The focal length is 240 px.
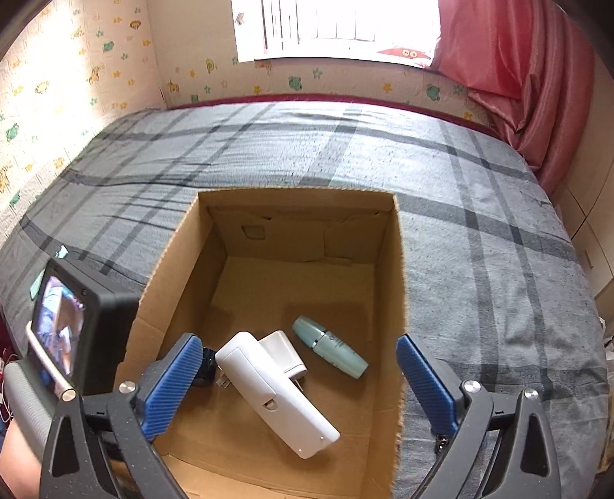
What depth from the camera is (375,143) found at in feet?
1.85

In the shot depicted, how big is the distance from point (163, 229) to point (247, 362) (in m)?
0.34

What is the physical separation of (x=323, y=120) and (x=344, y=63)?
599 millimetres

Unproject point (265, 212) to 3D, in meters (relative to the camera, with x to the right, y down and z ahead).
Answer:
(-0.046, -0.042, 0.269)

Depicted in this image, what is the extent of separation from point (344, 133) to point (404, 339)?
0.62 meters

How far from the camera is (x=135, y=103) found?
102.1 centimetres

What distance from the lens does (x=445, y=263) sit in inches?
12.35

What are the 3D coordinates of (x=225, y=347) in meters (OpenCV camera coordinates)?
(-0.073, 0.087, 0.196)

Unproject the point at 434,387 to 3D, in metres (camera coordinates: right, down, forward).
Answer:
(0.048, 0.049, 0.070)

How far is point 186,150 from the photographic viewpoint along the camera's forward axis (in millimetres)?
629

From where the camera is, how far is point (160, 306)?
0.19 metres

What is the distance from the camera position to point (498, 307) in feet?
0.84

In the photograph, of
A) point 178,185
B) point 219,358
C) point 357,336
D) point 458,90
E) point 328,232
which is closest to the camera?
point 219,358

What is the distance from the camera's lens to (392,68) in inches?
34.23

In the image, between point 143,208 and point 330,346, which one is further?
point 143,208

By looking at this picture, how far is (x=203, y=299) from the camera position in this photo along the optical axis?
27.3 centimetres

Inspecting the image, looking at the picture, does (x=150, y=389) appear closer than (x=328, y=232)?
Yes

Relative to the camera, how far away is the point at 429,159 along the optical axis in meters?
0.52

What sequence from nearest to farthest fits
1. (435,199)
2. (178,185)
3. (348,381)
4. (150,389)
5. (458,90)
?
(150,389), (348,381), (435,199), (178,185), (458,90)

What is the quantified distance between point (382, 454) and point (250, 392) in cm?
12.2

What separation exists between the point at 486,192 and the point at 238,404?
61.1 cm

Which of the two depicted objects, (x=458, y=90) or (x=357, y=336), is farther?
(x=458, y=90)

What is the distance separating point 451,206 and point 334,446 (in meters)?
0.43
